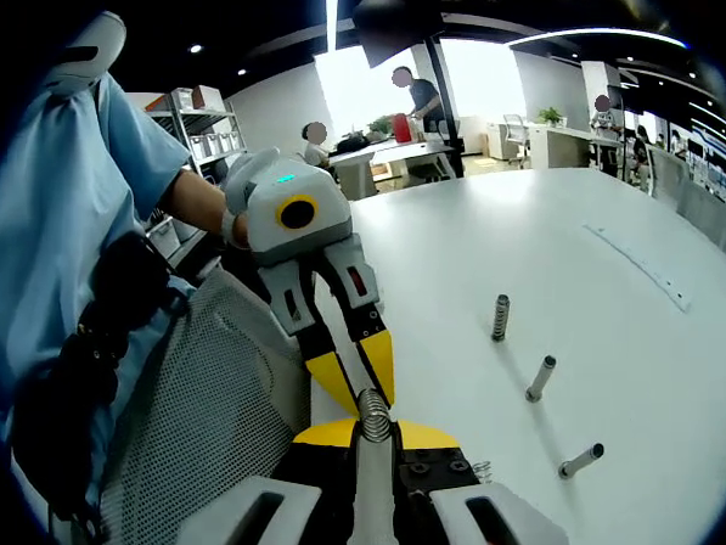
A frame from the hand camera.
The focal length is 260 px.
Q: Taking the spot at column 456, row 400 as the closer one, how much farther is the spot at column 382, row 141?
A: Approx. 2.703 m
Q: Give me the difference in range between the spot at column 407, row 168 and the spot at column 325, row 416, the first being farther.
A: Approx. 2.685 m
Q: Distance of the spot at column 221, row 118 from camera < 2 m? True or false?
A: False
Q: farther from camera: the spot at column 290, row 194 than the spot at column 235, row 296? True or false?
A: False
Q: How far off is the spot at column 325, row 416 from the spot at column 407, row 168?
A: Approx. 3.090 m
